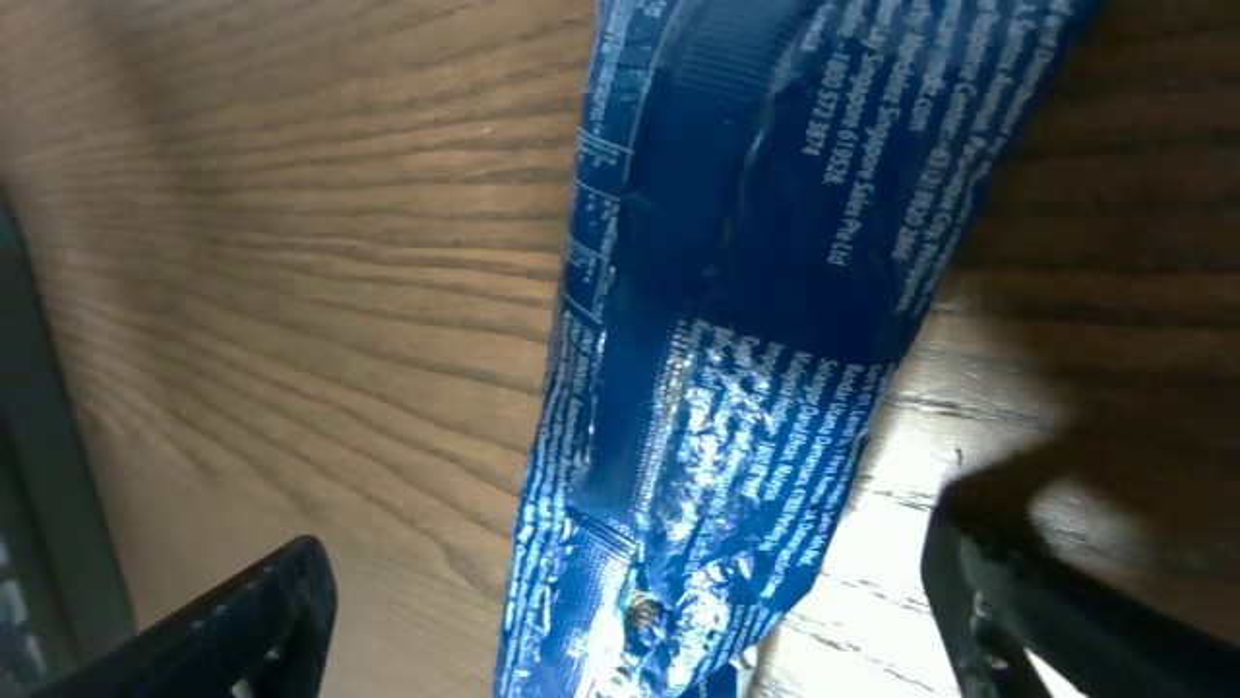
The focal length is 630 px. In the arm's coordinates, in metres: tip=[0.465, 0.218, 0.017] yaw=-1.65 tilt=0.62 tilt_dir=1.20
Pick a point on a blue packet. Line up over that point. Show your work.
Blue packet: pixel (803, 125)
Where the gripper would land: (624, 567)
Gap right in the picture: about 0.023 m
Gap up in the picture: about 0.064 m
Picture right, in the arm's axes = (cos(yaw), sin(yaw)) = (cos(-1.65), sin(-1.65)) = (-0.079, -0.997)
Picture up, in the arm's axes = (-sin(yaw), cos(yaw)) = (0.997, -0.079)
Move = gap right * picture right + gap up * picture up = 0.023 * (-0.079, -0.997) + 0.064 * (0.997, -0.079) = (0.062, -0.028) m
Goal = tip + move = (0.465, 0.218) + (0.062, -0.028) = (0.527, 0.190) m
Distance to move = sqrt(0.062^2 + (-0.028)^2) = 0.068 m
Lined up already (within 0.02 m)? 0.068 >= 0.02, so no
